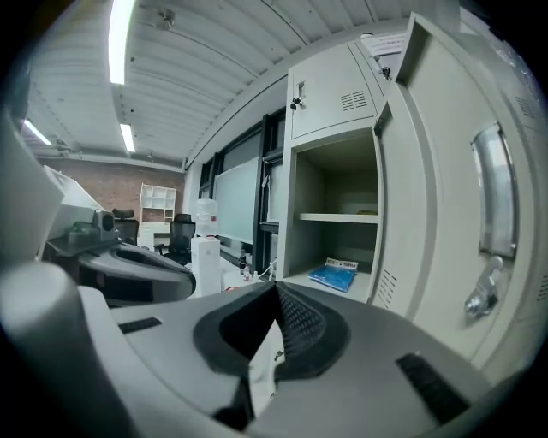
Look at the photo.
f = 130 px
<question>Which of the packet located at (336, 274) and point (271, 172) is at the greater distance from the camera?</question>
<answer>point (271, 172)</answer>
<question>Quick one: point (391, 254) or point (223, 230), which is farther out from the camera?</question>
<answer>point (223, 230)</answer>
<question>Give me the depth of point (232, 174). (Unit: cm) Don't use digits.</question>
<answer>two hundred twenty-four centimetres</answer>
